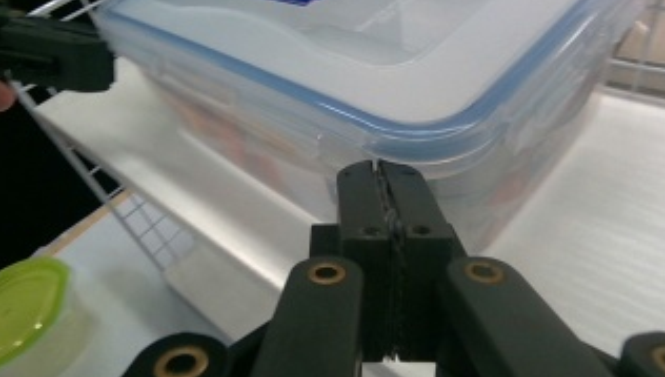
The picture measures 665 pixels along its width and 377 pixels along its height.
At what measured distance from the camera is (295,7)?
17.3 cm

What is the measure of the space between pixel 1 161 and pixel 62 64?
44.31 inches

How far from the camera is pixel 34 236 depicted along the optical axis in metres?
1.194

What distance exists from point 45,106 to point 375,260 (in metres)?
0.295

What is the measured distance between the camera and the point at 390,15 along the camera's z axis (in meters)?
0.159

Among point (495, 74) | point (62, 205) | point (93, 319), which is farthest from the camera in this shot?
point (62, 205)

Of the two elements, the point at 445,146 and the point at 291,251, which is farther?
the point at 291,251

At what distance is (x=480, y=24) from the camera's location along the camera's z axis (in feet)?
0.448

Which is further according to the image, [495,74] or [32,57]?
[32,57]

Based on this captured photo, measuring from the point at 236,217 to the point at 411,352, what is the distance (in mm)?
121

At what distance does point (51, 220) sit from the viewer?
3.981 feet

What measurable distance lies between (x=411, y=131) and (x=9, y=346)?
1.303ft

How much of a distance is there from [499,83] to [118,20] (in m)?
0.156

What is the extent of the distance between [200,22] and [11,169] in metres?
1.196

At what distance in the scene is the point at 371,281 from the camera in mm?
78

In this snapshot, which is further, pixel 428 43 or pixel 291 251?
pixel 291 251

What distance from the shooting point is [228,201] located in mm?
196

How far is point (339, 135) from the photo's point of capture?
10.9cm

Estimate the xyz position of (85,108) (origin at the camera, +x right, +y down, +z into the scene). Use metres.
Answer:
(-0.151, -0.049, 0.277)

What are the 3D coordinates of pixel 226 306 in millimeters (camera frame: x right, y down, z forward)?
(-88, 98, 384)

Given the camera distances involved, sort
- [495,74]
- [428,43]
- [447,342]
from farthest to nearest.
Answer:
[428,43], [495,74], [447,342]

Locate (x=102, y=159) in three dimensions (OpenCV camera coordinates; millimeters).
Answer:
(-119, -15, 236)

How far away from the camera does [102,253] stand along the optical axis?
19.07 inches
